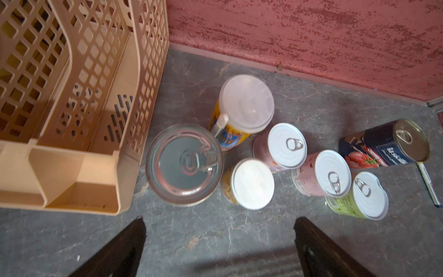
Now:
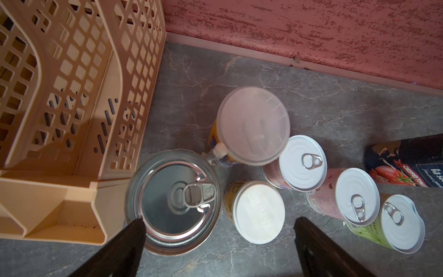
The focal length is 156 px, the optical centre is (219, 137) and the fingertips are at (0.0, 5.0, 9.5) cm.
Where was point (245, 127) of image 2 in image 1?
[241, 103]
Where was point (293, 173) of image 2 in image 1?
[279, 154]
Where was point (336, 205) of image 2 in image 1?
[316, 180]
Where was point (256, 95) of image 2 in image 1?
[248, 81]
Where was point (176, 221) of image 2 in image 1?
[186, 180]
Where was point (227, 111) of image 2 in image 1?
[227, 91]
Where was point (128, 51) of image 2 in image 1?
[145, 50]
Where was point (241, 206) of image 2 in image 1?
[238, 176]
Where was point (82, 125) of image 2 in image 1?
[95, 115]
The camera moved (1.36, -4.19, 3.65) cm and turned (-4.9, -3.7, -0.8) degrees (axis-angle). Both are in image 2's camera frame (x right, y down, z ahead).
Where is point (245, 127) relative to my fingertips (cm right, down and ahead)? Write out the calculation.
Same point in image 1: (241, 103)
Lens distortion: small
With the camera's turn undone = (241, 103) rotated by (4.9, 3.7, 0.8) degrees = (253, 89)
Disparity in y = 89 - 127 = -38 px
Pixels from centre = 89 - 137 = -48 px
Depth = (focal length · move down - pixels from centre · move ahead) / disparity = (156 · (-4.19) - (-48) · 3.65) / (-38) = (-653.64 - (-175.2)) / (-38) = -478.44 / (-38) = 12.6 cm
Right of the camera = (x - centre x) · depth / focal length = (245 - 219) · 12.6 / 156 = 2.1 cm
Down from the camera = (y - centre y) · depth / focal length = (127 - 137) · 12.6 / 156 = -0.8 cm
Offset = (right, down, depth) - fingertips = (2.1, -0.8, 12.6) - (0.0, 5.0, 9.5) = (2.1, -5.8, 3.1) cm
Would the fingertips close on that exact spot? no
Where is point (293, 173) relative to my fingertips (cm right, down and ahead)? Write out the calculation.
Same point in image 1: (279, 154)
Lens distortion: small
With the camera's turn undone = (279, 154) rotated by (4.9, 3.7, 0.8) degrees = (290, 142)
Disparity in y = 142 - 173 = -31 px
Pixels from centre = 142 - 137 = 5 px
Depth = (focal length · move down - pixels from centre · move ahead) / disparity = (156 · (-4.19) - 5 · 3.65) / (-31) = (-653.64 - 18.25) / (-31) = -671.89 / (-31) = 21.7 cm
Right of the camera ≈ 10.2 cm
Down from the camera ≈ 4.7 cm
Offset = (right, down, depth) - fingertips = (10.2, 4.7, 21.7) - (0.0, 5.0, 9.5) = (10.2, -0.3, 12.2) cm
Would the fingertips close on that exact spot? no
